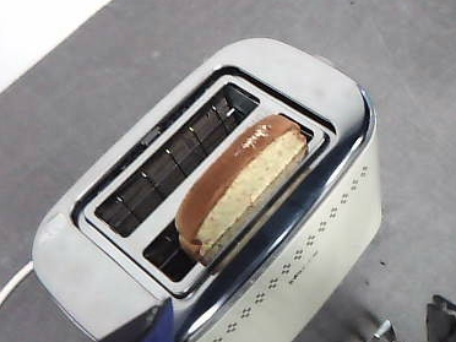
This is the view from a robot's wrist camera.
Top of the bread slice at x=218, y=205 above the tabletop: 24 centimetres.
